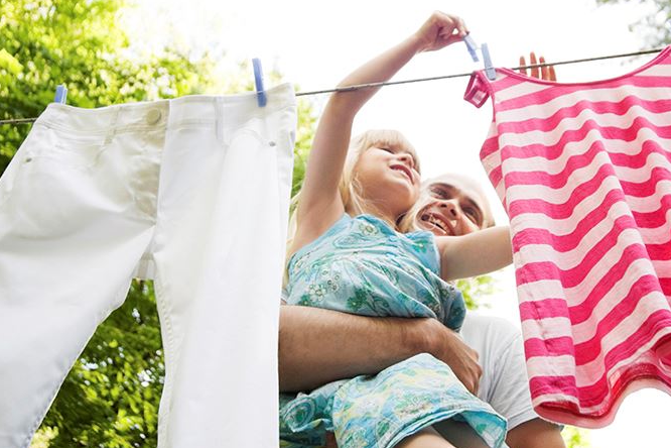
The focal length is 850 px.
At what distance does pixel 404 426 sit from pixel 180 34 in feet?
18.8

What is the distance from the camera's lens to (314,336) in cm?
188

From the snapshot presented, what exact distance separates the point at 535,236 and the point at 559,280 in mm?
108

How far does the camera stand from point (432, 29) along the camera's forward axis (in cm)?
213

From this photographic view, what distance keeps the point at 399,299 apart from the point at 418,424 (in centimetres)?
43

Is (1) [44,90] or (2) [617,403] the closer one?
(2) [617,403]

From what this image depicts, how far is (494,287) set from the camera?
5931mm

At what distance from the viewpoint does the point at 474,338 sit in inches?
99.1

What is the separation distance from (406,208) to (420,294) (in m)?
0.48

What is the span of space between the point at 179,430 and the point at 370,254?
76 centimetres

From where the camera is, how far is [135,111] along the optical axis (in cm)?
207

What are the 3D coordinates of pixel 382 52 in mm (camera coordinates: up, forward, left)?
(429, 2132, -118)

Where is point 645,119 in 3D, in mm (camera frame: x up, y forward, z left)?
(249, 1999, -741)

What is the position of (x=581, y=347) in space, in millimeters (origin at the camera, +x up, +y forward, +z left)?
(-247, 1692, -492)

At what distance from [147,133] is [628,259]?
1.12 meters

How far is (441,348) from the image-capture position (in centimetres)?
197

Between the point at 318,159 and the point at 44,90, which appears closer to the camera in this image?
the point at 318,159

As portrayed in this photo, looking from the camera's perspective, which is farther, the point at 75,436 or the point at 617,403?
the point at 75,436

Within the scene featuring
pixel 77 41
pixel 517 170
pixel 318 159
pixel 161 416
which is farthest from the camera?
pixel 77 41

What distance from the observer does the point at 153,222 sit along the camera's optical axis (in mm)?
1885

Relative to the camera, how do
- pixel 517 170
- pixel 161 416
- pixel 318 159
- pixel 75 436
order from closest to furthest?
pixel 161 416 → pixel 517 170 → pixel 318 159 → pixel 75 436

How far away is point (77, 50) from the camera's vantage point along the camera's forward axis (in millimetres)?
5663

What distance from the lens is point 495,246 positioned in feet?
7.35
